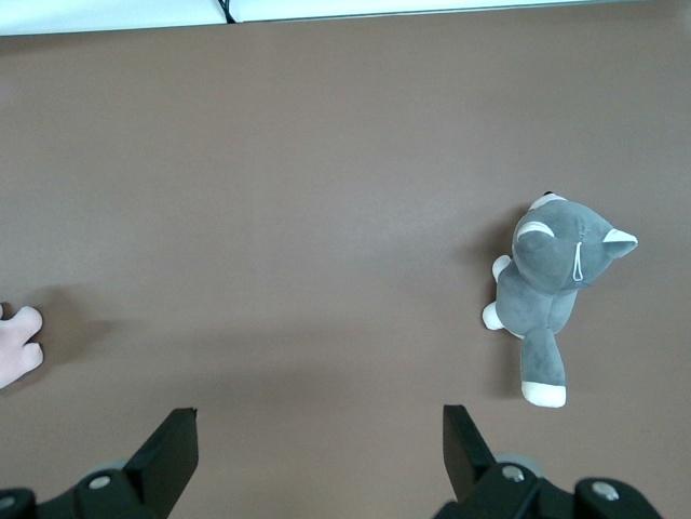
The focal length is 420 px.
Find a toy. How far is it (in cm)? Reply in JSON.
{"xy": [19, 357], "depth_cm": 59.5}
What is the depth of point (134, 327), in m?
0.63
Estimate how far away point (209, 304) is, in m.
0.63
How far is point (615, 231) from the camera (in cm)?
49.2
